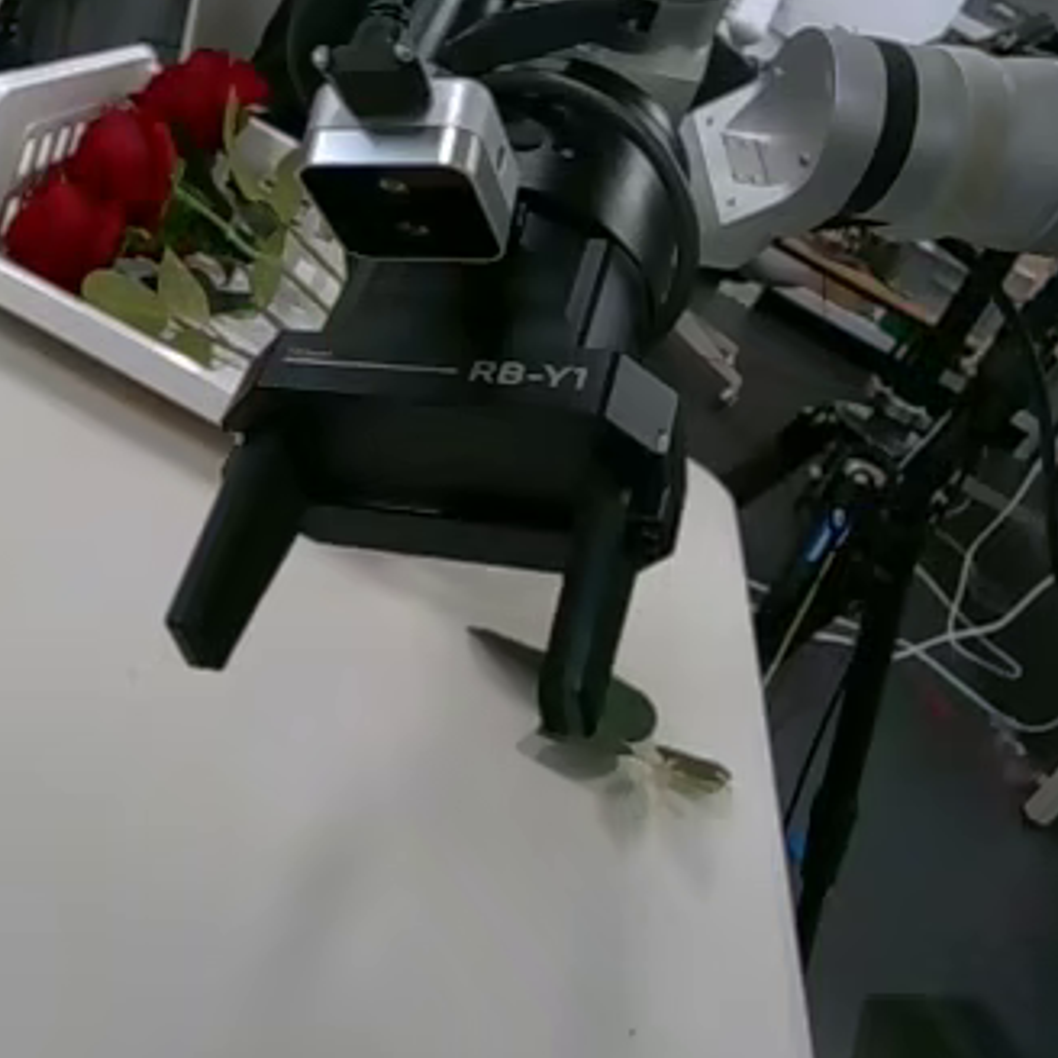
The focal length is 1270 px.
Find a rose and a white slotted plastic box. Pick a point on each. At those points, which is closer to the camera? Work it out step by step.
Rose: pixel (195, 101), depth ≈ 83.2 cm
White slotted plastic box: pixel (1, 137), depth ≈ 72.0 cm
Compare the depths: 72.0 < 83.2
Answer: white slotted plastic box
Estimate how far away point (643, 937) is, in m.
0.529
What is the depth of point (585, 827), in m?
0.573
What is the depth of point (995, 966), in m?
2.136
